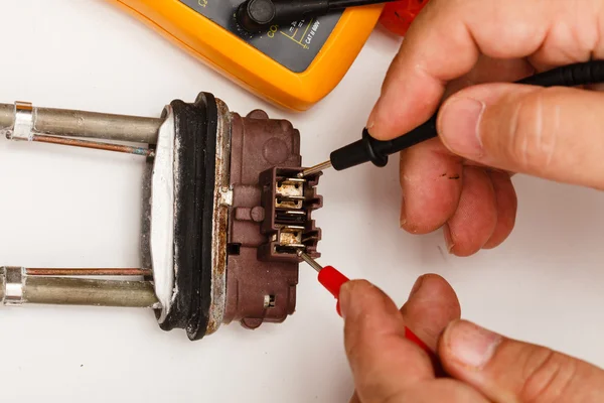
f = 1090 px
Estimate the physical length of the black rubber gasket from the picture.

Approximately 3 in.

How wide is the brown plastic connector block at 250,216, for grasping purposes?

Around 1 in, I'd say.

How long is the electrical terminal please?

Roughly 1 in at its longest.

